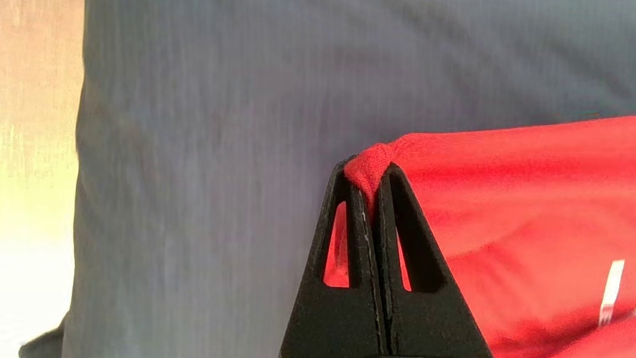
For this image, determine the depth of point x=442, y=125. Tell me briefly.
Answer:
Around 21.0 centimeters.
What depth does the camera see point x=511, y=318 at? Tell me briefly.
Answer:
Estimated at 21.7 centimeters.
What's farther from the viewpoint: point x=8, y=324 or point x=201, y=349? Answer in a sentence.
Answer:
That would be point x=8, y=324.
